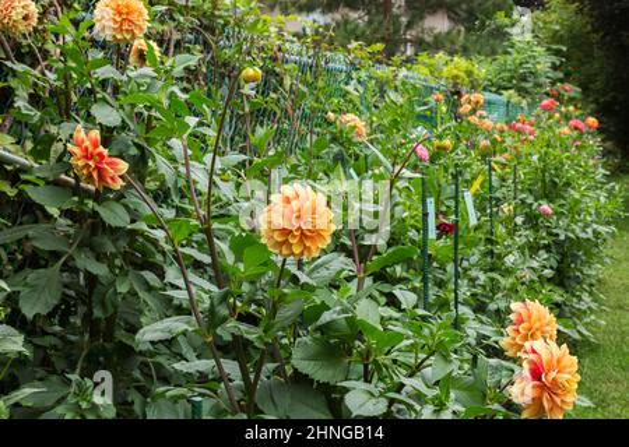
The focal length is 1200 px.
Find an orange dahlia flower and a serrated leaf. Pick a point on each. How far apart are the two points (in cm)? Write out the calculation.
Orange dahlia flower: pixel (545, 380), depth: about 194.3 cm
Serrated leaf: pixel (291, 401), depth: about 211.0 cm
Difference in the image plane: about 42.0 cm
Depth difference = 211.0 - 194.3 = 16.7 cm
Total distance = sqrt(difference in the image plane^2 + depth difference^2) = sqrt(42.0^2 + 16.7^2) = 45.2 cm
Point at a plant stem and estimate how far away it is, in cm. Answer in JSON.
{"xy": [189, 289], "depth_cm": 209.2}
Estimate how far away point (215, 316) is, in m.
2.058
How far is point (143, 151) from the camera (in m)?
2.383
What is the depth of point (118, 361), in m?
2.370
